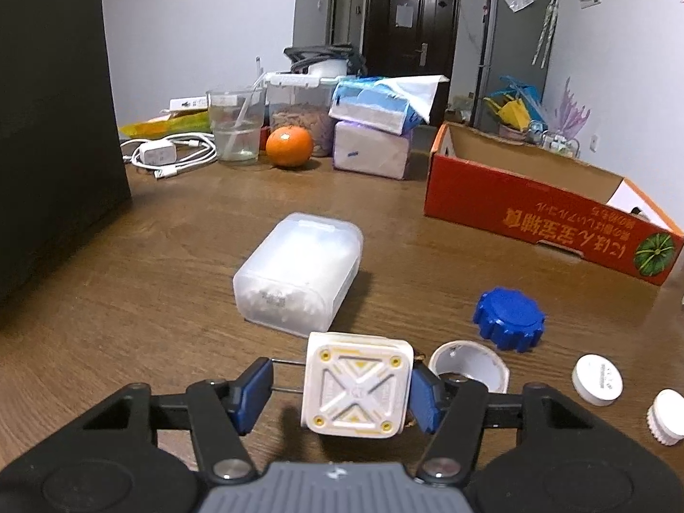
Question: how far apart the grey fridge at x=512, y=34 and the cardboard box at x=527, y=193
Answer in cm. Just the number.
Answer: 281.4

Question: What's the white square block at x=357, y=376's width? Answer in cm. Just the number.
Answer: 3.8

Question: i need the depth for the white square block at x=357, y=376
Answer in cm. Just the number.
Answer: 12.7

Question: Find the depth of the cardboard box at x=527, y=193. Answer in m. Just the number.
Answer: 0.314

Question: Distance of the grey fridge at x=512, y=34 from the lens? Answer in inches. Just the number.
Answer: 83.1

